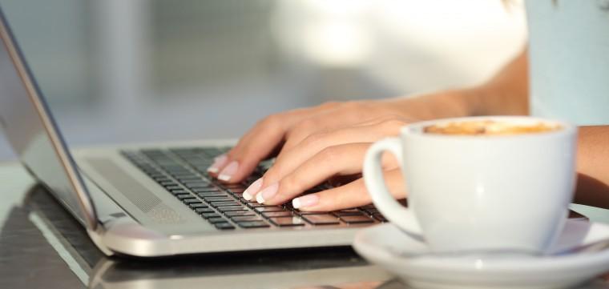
1. Can you measure the laptop keyboard at (230, 195) to the keyboard key at (321, 219)?
About 12.9cm.
2. Length of the white coffee cup at (478, 185) (longest side)?
Roughly 11.1cm.
3. Depth-wise, the keyboard key at (321, 219) or the white coffee cup at (478, 185): which comes first?
I'd say the white coffee cup.
